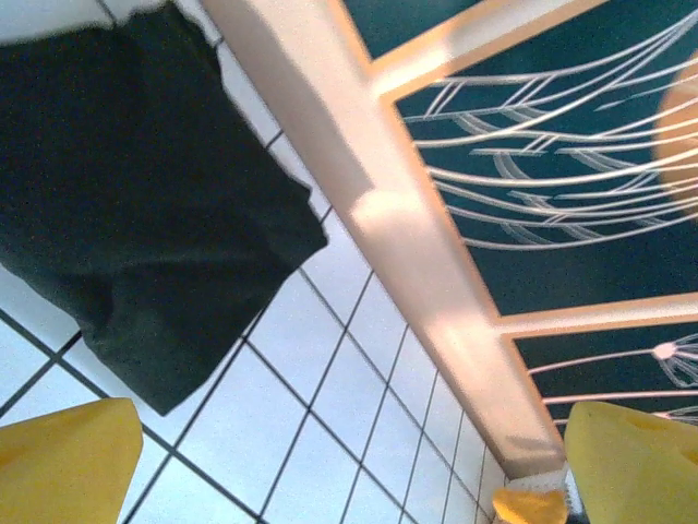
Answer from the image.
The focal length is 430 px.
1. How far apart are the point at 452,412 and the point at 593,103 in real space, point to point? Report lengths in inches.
The distance is about 18.0in.
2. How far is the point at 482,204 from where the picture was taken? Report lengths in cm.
About 45.7cm from the camera.
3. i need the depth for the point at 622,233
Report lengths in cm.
Estimated at 42.5cm.
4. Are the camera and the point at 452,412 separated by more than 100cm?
no
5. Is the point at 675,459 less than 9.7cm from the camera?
yes
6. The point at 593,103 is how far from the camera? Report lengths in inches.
14.1in from the camera.
